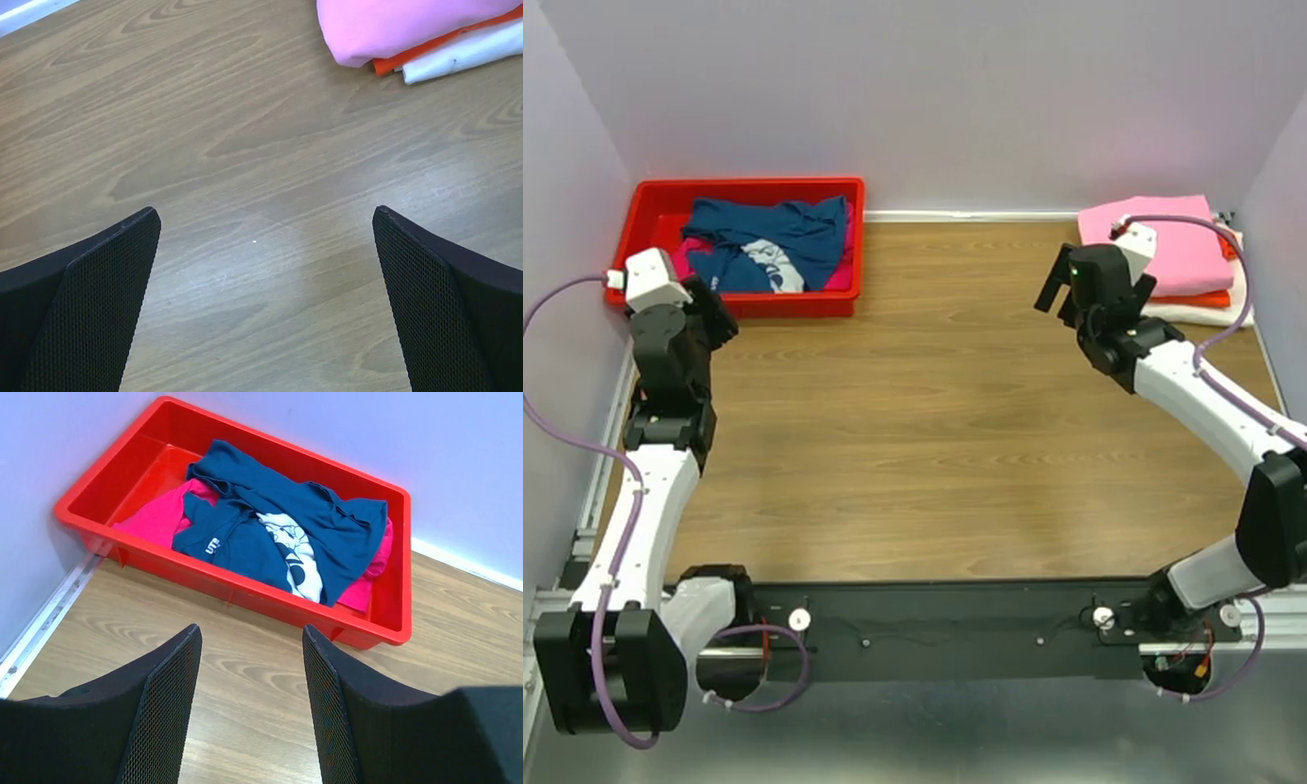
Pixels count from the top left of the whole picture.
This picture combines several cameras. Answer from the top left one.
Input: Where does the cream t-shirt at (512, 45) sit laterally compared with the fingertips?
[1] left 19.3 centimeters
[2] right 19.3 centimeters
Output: 2
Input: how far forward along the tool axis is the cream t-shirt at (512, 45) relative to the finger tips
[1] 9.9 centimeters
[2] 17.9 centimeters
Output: 2
